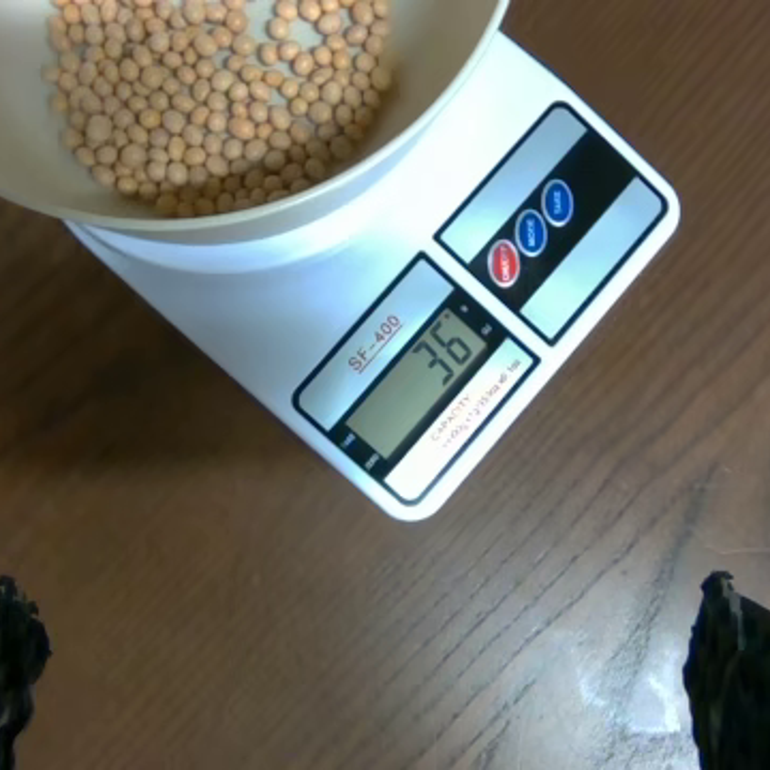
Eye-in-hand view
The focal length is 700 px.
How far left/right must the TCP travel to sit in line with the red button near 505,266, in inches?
right 1.8 inches
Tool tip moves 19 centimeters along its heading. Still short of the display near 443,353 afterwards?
no
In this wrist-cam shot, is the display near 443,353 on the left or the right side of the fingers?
right
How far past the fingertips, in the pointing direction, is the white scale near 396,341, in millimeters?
~149 millimeters
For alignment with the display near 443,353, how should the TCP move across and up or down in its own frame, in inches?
right 1.0 inches, down 0.9 inches
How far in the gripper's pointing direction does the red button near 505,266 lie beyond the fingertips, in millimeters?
~165 millimeters
